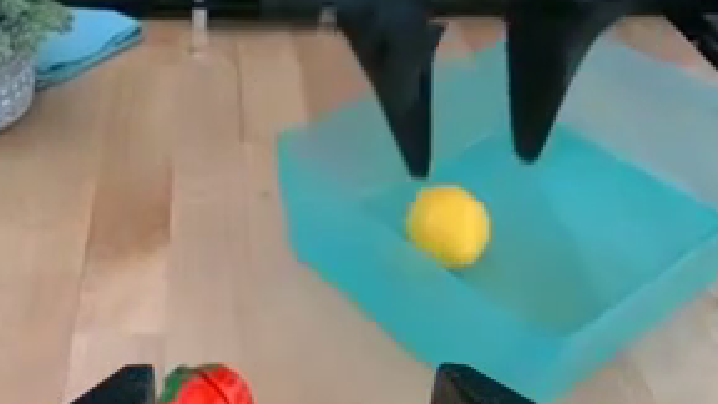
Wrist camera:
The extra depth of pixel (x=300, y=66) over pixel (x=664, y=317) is 18 centimeters.
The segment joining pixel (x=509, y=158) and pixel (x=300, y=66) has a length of 18 centimeters.
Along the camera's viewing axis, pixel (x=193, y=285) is 43 centimeters out.
